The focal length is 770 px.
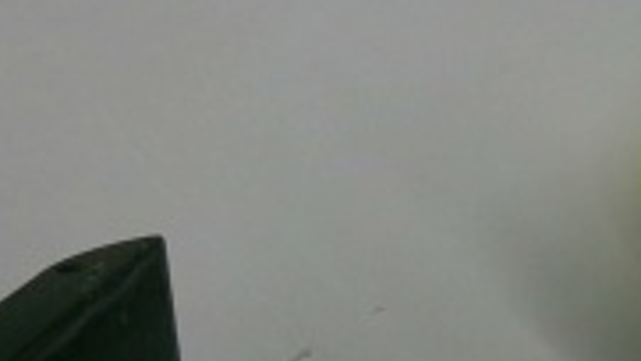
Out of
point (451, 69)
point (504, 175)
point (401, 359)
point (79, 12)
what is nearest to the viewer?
point (401, 359)

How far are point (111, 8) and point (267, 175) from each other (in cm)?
7.7

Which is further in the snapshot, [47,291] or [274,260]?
[274,260]

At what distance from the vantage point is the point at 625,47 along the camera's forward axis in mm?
194

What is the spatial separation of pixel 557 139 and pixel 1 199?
0.132 m

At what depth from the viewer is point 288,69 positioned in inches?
8.21

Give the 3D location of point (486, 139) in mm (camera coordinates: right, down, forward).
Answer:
(41, -10, 184)

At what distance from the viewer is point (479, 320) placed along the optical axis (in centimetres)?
15.8

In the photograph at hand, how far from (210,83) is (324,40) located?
0.103 feet

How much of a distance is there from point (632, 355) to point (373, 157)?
7.6 centimetres

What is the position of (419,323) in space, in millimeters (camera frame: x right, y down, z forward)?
(21, 30, 160)

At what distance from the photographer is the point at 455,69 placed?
199 mm

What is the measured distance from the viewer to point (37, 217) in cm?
19.3

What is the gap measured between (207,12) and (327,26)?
0.035 m

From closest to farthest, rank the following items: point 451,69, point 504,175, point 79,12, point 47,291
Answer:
point 47,291, point 504,175, point 451,69, point 79,12

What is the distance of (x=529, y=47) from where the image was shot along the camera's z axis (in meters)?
0.199

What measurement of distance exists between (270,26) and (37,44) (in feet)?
0.205

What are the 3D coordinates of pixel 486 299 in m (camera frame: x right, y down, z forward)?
(0.036, 0.025, 0.160)

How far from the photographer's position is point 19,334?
73 millimetres

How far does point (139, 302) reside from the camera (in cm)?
8.6

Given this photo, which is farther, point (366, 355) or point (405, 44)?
point (405, 44)

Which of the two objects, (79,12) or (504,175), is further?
(79,12)

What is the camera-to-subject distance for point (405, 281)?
0.167 meters
